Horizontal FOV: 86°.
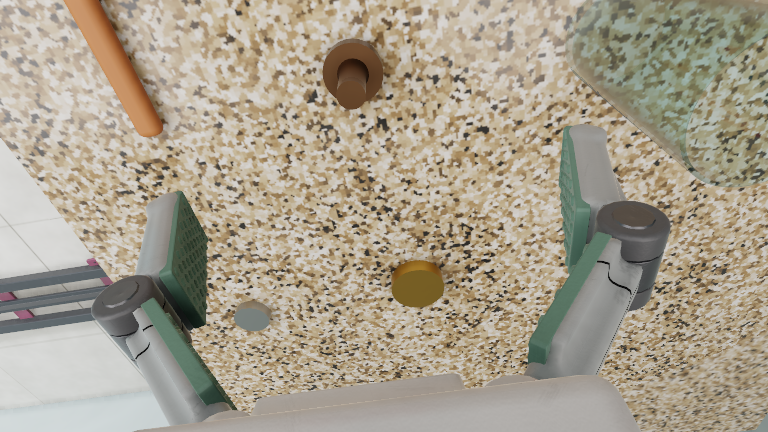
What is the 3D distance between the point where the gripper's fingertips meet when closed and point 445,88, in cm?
17.7

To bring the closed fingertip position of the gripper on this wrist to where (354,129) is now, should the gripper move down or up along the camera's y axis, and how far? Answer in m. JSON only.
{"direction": "up", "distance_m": 0.056}

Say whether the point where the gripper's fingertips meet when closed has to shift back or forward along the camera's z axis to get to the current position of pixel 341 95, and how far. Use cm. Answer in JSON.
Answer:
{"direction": "forward", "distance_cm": 9.6}

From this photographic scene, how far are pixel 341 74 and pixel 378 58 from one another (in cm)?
3.1

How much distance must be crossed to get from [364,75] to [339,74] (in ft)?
0.069

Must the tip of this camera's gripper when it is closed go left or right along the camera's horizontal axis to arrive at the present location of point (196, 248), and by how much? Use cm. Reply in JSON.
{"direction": "left", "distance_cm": 6.3}

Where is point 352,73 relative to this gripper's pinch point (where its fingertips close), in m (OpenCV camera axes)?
(-0.015, -0.078, 0.102)

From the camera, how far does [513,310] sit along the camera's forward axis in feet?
1.483

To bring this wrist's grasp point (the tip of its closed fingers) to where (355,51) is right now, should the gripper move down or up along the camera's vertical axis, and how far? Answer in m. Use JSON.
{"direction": "up", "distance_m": 0.099}

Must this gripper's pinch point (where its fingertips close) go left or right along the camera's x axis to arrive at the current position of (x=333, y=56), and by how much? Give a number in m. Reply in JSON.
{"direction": "left", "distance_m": 0.030}

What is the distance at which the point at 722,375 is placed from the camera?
538 millimetres

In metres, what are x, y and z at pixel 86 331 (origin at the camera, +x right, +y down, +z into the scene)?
(-1.302, 0.506, 1.822)

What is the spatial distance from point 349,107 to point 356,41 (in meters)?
0.054

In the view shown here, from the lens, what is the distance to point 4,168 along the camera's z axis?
4.427 ft

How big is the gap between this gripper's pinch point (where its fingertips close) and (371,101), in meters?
0.170

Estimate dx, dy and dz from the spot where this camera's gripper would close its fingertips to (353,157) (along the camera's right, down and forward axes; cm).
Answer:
(-2.0, -3.6, 18.0)

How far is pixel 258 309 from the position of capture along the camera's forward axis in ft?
1.394

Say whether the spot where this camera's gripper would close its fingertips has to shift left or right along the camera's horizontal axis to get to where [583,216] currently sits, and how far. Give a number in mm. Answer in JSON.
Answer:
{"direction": "right", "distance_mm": 57}

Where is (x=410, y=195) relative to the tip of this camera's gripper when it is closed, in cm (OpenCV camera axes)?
(2.7, -0.6, 20.3)

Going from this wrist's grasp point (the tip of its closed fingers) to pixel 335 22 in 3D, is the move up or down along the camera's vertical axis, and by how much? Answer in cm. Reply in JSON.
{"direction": "up", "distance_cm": 11.8}
